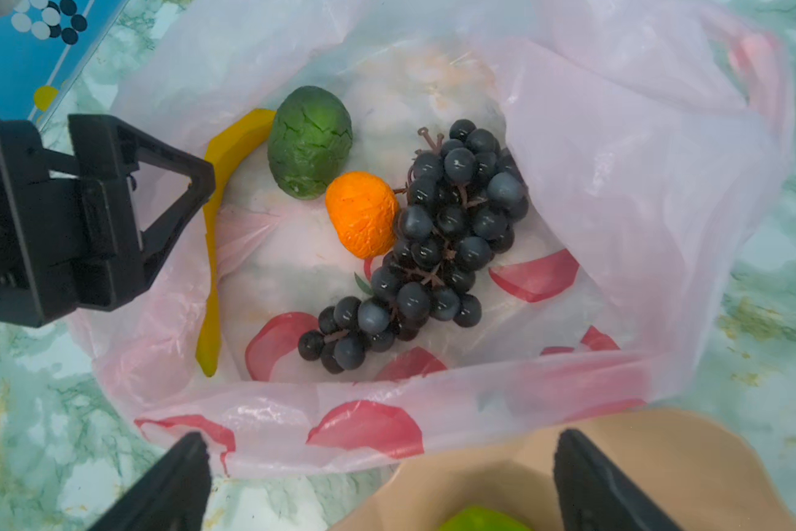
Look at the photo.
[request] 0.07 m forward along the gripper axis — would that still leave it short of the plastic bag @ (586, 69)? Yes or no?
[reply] Yes
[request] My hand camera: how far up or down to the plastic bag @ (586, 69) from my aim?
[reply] Up by 0.061 m
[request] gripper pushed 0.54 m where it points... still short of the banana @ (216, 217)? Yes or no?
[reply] No
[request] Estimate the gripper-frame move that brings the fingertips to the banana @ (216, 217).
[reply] Left by 0.121 m / down by 0.052 m / forward by 0.222 m
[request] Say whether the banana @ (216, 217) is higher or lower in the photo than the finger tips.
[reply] Higher
